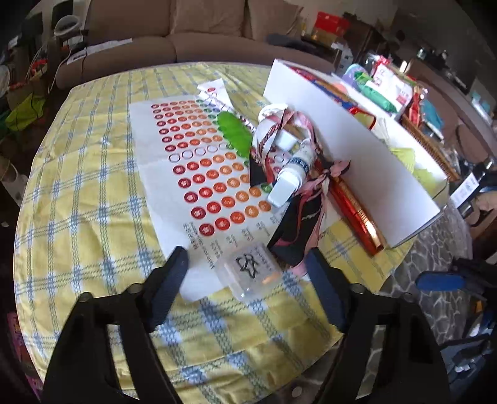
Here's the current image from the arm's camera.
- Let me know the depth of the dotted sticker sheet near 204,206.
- around 0.144 metres
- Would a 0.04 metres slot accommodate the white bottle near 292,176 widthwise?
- yep
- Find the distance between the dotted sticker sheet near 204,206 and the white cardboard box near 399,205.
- around 0.174 metres
